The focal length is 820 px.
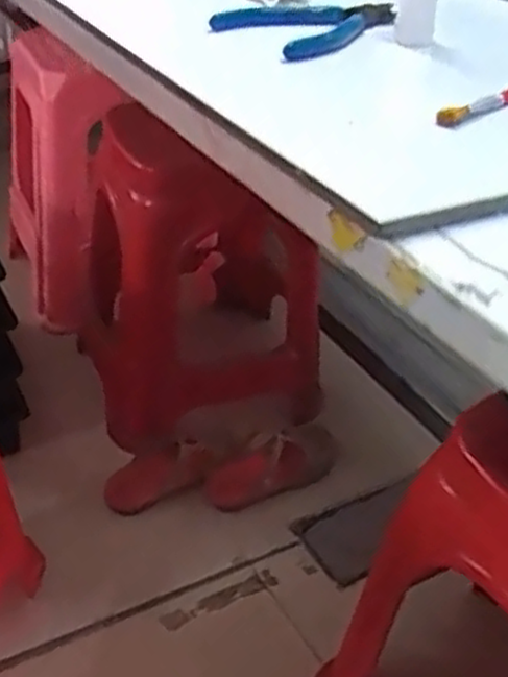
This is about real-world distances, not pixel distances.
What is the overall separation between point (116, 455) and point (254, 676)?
0.420 m

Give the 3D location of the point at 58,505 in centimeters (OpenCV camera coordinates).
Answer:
(-29.3, 25.1, 121.3)

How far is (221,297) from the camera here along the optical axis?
5.374 ft

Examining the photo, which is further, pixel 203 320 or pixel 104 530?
pixel 203 320

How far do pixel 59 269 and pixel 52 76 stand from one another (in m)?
0.337

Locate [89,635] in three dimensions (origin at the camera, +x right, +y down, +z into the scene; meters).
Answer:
(-0.219, 0.396, 1.075)

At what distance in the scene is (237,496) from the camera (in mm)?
1209

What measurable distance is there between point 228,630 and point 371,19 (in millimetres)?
802

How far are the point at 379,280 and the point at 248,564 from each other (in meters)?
0.886

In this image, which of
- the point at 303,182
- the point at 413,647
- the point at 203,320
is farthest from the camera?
the point at 203,320

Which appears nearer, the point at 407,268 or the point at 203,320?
the point at 407,268

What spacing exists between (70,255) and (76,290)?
6.4 centimetres

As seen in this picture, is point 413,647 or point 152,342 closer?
point 413,647

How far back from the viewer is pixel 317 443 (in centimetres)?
132.0

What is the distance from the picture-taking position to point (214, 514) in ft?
3.914

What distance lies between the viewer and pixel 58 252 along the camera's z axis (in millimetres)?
1476

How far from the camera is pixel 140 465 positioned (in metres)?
1.259

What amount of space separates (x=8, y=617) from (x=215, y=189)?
0.710 m

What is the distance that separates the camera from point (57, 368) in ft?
5.367

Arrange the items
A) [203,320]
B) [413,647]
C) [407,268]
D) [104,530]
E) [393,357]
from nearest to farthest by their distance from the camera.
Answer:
[407,268] < [413,647] < [104,530] < [393,357] < [203,320]

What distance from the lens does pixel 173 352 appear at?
1.280 meters

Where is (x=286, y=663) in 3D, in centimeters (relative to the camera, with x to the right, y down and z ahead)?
(4.0, 40.5, 102.0)

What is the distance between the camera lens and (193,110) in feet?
1.351
